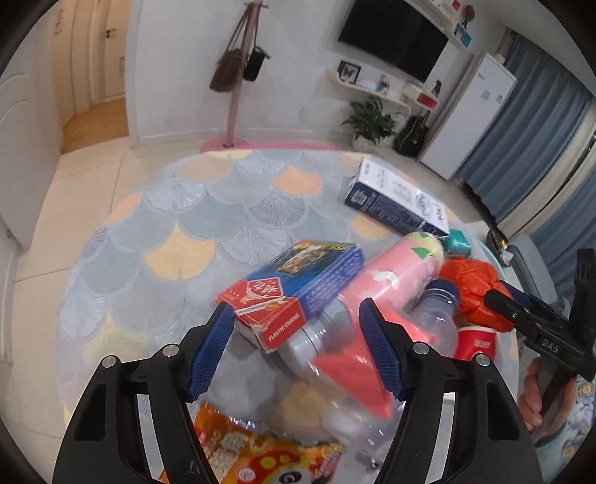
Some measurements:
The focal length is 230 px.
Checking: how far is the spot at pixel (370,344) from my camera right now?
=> ~9.7 centimetres.
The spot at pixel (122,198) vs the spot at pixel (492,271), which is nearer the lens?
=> The spot at pixel (492,271).
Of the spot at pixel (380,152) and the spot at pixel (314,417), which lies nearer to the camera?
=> The spot at pixel (314,417).
